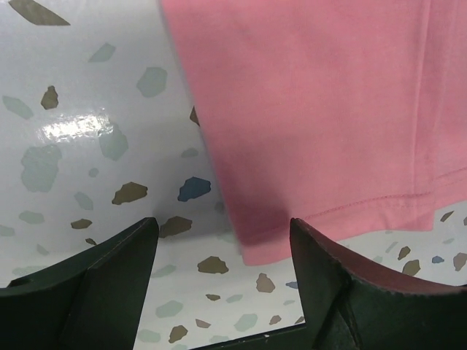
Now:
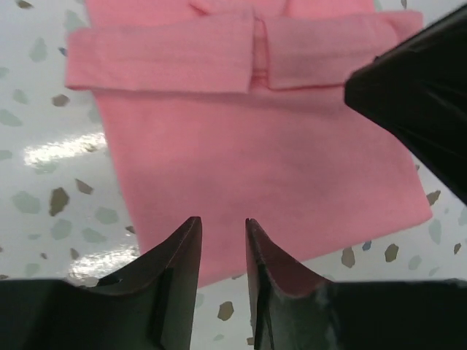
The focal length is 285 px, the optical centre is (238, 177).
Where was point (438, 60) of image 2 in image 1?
moved
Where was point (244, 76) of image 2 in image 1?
out of view
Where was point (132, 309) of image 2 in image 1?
on the gripper
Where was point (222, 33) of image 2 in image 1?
out of view
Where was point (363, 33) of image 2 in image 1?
out of view
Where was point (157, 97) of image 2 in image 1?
out of view
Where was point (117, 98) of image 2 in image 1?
out of view
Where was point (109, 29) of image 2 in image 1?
out of view
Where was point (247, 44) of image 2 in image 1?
out of view
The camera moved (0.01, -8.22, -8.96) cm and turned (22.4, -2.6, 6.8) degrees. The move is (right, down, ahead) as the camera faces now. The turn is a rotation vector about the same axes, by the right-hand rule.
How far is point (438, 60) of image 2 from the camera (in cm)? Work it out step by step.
Match in image 1: it moved, so can't triangulate
Depth ~ 8.2 cm
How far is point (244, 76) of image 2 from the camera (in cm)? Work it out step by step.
Match in image 1: out of view, so can't triangulate
Depth ~ 16.4 cm
